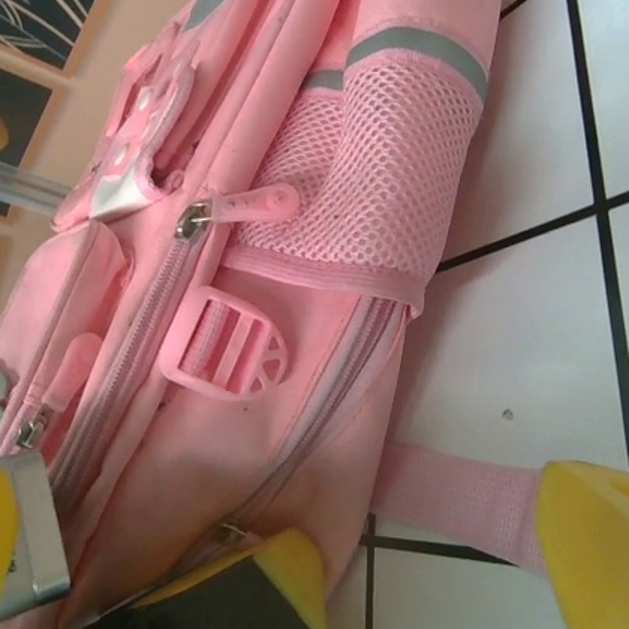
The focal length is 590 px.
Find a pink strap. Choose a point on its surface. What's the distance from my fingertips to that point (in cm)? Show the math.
Where the fingertips would meet: at (274, 495), depth ≈ 9.3 cm
Pink strap: at (469, 502), depth ≈ 18.8 cm
Ahead = object depth - fingertip depth = 18.8 - 9.3 = 9.5 cm
Right of the fingertips ≈ 6.4 cm
Down from the fingertips ≈ 3.7 cm
Distance = √(ahead² + right² + down²) = √(9.5² + 6.4² + 3.7²) = 12.0 cm
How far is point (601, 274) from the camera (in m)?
0.172
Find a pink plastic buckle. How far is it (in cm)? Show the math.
Position in the image: (223, 352)
Edges: (171, 324), (283, 374)
Apparent span = √((283 - 171)² + (374 - 324)²) = 123 px
Physical span ≈ 3.9 cm
Distance from the camera = focal length × physical span / apparent span = 590 × 3.9 / 123 = 18.7 cm
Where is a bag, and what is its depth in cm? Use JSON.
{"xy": [193, 352], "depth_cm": 18.9}
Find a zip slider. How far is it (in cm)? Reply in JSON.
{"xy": [270, 204], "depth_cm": 18.9}
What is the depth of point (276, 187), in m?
0.190
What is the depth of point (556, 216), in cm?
19.0
